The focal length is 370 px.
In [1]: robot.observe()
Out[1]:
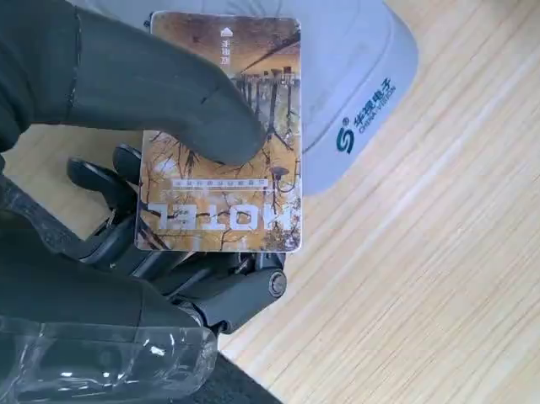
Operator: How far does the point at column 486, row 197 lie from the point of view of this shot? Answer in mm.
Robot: 172 mm.
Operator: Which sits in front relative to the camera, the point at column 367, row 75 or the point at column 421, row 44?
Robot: The point at column 367, row 75.
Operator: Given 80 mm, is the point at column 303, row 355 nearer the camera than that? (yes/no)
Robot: No.
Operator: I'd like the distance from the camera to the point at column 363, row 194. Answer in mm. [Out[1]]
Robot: 159 mm.
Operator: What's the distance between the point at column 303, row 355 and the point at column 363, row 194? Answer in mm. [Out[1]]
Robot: 76 mm.
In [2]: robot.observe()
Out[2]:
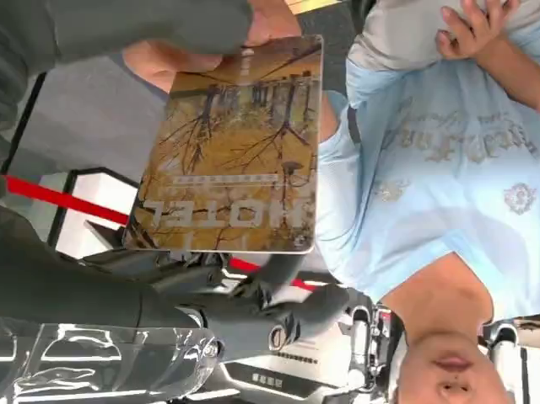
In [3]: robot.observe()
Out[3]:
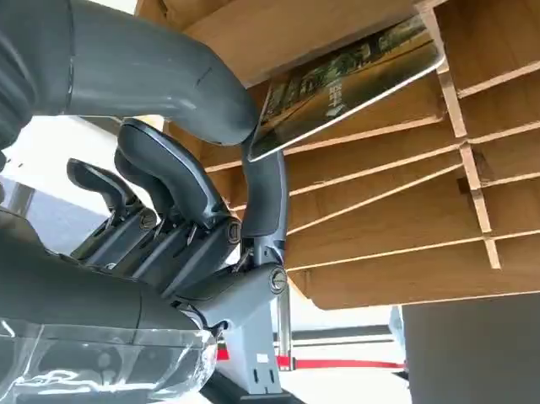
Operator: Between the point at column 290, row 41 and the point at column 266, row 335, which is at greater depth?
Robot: The point at column 266, row 335.
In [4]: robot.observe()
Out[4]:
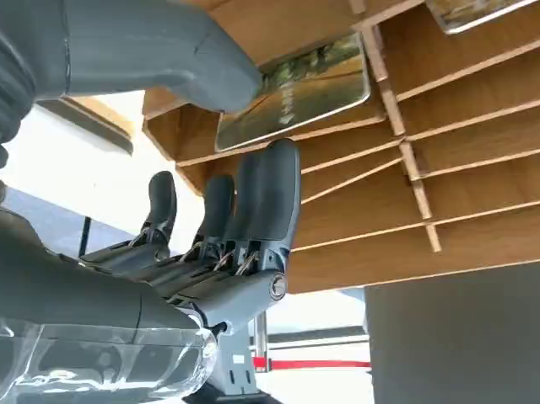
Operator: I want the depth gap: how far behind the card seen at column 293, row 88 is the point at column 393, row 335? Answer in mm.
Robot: 135 mm.
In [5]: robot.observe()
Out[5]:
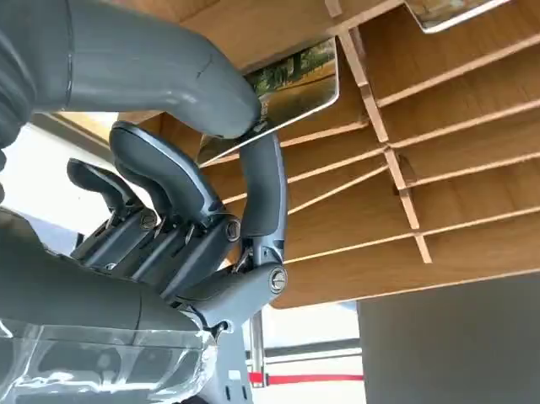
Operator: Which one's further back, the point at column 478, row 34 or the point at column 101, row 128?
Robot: The point at column 101, row 128.
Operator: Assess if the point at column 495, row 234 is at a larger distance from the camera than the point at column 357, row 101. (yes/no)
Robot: Yes.
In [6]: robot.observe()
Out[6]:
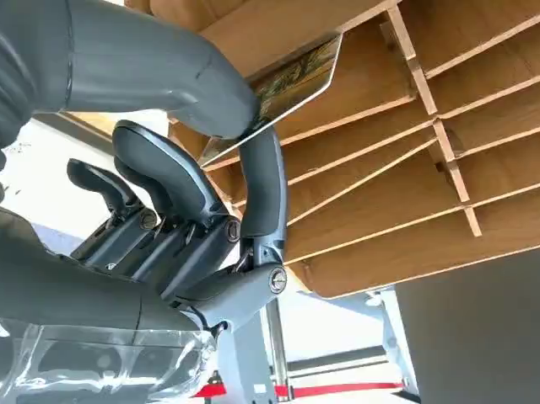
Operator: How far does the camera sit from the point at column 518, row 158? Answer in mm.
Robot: 172 mm.
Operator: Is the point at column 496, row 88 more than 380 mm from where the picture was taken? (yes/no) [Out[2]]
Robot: Yes.
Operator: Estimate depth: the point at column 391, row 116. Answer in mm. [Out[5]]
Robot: 152 mm.
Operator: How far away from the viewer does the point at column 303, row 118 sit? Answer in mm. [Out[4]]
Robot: 116 mm.
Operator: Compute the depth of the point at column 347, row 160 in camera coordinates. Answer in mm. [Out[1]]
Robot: 140 mm.
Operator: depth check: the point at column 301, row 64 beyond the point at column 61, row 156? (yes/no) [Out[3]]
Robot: No.
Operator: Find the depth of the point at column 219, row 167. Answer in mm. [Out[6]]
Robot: 190 mm.
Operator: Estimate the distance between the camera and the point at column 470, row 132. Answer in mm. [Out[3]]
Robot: 132 mm.
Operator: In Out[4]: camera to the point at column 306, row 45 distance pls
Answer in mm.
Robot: 135 mm.
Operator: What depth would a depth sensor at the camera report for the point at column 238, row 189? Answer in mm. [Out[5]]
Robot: 177 mm.
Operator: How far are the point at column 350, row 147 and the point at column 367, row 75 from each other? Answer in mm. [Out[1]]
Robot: 26 mm.
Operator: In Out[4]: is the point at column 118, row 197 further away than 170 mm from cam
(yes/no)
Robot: Yes.
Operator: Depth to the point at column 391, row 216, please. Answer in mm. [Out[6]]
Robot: 192 mm.
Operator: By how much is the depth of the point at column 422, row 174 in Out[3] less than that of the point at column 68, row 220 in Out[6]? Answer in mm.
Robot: 207 mm.
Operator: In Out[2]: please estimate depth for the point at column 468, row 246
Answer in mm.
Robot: 571 mm.
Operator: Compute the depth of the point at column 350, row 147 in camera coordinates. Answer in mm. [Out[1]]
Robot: 139 mm.
